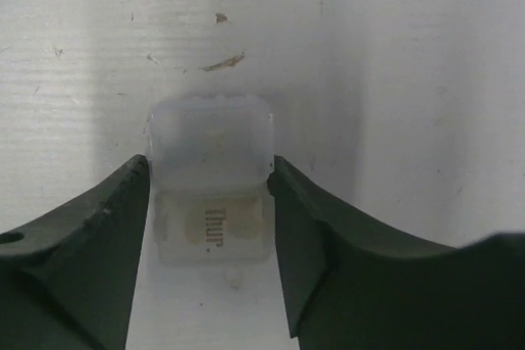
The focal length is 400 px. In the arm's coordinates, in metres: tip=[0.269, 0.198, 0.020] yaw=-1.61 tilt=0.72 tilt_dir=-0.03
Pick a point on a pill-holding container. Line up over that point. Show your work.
Pill-holding container: at (209, 150)
Where the gripper would land: (208, 164)
Gap right in the picture ≈ 0.001 m
Gap up in the picture ≈ 0.009 m
Picture right, in the arm's axes = (cos(yaw), sin(yaw)) = (cos(-1.61), sin(-1.61)) = (-0.039, -0.999)
Picture up, in the arm's axes = (-sin(yaw), cos(yaw)) = (0.999, -0.039)
Move = gap right × picture right + gap up × picture up = 0.001 × (-0.039, -0.999) + 0.009 × (0.999, -0.039) = (0.009, -0.001) m
Target = tip + move = (0.269, 0.198) + (0.009, -0.001) = (0.278, 0.197) m
Distance to move = √(0.009² + (-0.001)²) = 0.009 m
Lined up already (within 0.02 m)? 0.009 < 0.02, so yes
